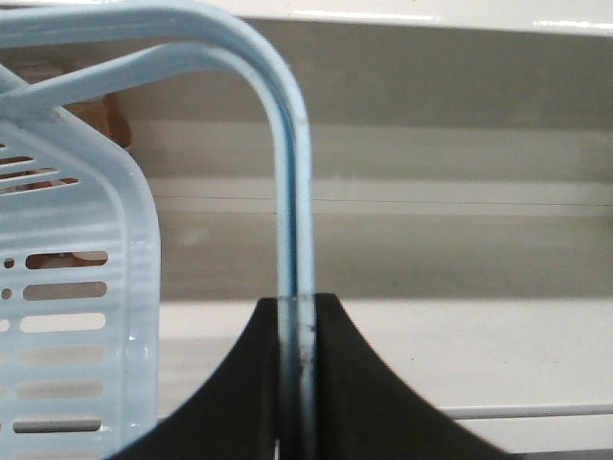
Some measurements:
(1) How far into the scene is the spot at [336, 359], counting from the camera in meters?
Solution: Approximately 0.086 m.
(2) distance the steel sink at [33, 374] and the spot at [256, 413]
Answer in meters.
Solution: I don't see any steel sink in this image.
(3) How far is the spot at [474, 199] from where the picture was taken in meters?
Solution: Looks like 0.671 m.
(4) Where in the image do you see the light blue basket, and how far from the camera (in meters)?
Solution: [67, 316], 0.242 m
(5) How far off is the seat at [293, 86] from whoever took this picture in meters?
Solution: I can't see the seat here.
